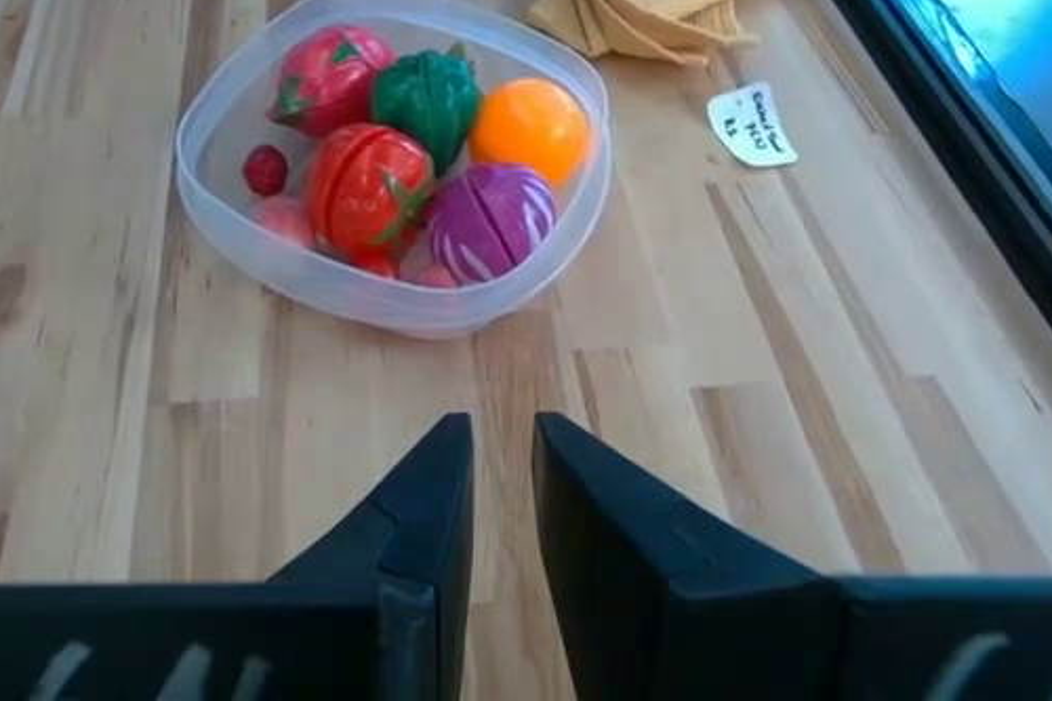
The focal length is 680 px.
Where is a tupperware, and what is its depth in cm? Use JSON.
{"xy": [417, 312], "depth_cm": 28.1}
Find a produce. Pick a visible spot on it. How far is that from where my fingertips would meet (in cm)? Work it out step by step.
Where the fingertips would meet: at (512, 444), depth: about 10.9 cm
Produce: at (333, 66), depth: about 30.7 cm
Ahead = object depth - fingertip depth = 30.7 - 10.9 = 19.8 cm
Right of the fingertips: about -6.1 cm
Down from the fingertips: about -13.6 cm
Straight-line distance = sqrt(ahead^2 + right^2 + down^2) = sqrt(19.8^2 + (-6.1)^2 + (-13.6)^2) = 24.8 cm
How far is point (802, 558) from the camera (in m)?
0.26
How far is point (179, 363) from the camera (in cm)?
28.2
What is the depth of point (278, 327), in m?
0.29
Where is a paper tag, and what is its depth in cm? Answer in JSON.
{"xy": [743, 118], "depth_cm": 38.5}
